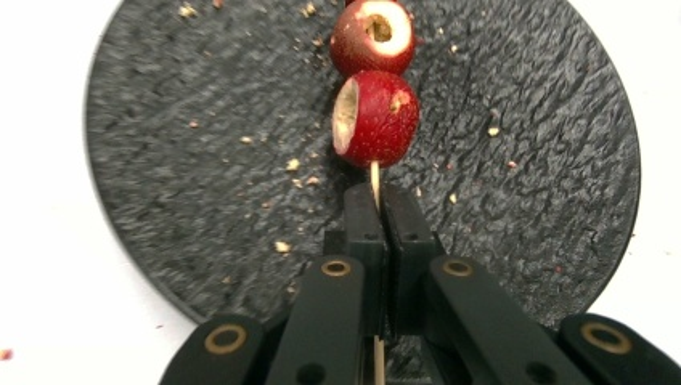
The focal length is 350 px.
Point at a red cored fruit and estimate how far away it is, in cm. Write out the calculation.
Location: (376, 101)
Edge pixels: (375, 71), (375, 161)
Apparent size = 161 - 71 = 90 px
Real size ≈ 2.4 cm
Depth = focal length · real size / apparent size = 350 · 2.4 / 90 = 9.3 cm
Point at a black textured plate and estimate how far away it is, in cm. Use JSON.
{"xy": [220, 76], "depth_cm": 13.7}
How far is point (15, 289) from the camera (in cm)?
11.4
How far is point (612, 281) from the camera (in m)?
0.14
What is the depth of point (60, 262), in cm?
11.9
